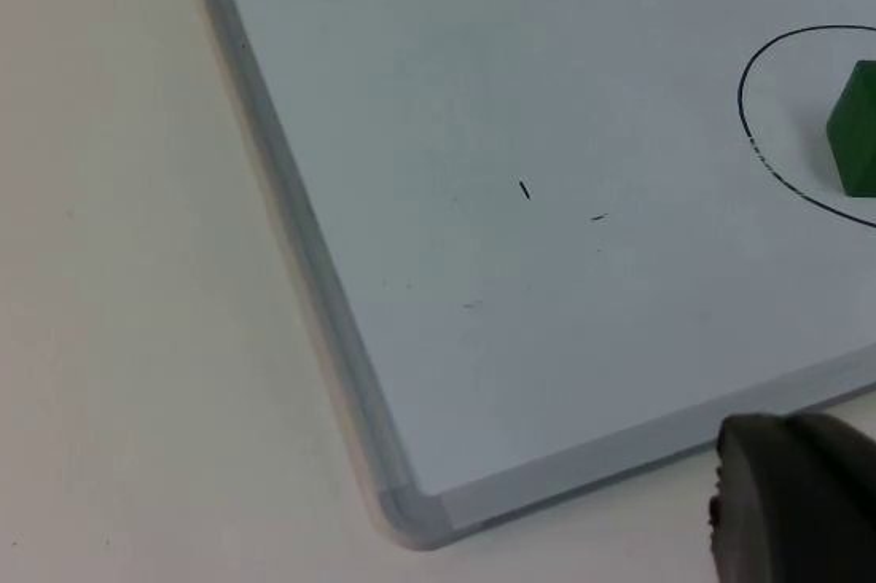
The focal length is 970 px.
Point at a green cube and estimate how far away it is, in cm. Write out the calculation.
Position in the image: (865, 121)
Edge pixels: (864, 61), (864, 196)
Span in pixels = 196 − 61 = 135 px
True span ≈ 6.6 cm
Distance = focal length × true span ÷ span in pixels = 970 × 6.6 ÷ 135 = 47.4 cm
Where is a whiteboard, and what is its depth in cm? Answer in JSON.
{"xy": [582, 241], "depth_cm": 47.6}
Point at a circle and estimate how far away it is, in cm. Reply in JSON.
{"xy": [784, 120], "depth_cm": 52.8}
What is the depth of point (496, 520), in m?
0.387
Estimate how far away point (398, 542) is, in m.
0.383
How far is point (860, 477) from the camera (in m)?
0.099
